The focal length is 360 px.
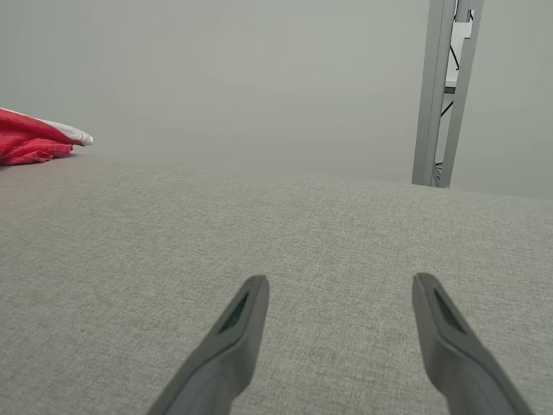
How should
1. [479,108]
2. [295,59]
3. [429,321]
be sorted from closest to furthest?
[429,321], [479,108], [295,59]

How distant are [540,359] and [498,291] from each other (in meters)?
0.044

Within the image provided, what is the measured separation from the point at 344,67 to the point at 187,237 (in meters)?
0.412

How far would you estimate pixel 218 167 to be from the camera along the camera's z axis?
0.394 metres

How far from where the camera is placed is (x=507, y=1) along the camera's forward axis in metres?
0.420

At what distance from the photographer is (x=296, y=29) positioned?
0.546m

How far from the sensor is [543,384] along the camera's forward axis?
0.120m

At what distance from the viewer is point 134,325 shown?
17.3 cm

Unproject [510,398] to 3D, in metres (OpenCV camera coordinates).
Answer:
(0.043, 0.035, 0.058)

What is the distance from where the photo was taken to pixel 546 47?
0.421m

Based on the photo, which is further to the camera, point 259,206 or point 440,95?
point 440,95

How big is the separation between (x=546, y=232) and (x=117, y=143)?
0.798m

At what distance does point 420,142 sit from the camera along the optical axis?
547mm

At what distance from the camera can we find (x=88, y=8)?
683 millimetres

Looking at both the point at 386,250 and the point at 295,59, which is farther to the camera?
the point at 295,59

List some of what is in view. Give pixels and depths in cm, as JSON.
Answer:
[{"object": "pale wall", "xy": [234, 58], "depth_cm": 60.9}, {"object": "metal post", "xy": [438, 73], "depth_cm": 49.2}, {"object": "white strip", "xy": [73, 136], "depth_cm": 52.1}]

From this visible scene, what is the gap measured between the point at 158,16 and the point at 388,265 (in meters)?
0.616

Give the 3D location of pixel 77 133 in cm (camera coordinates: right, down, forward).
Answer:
(-26.8, -10.0, 53.1)
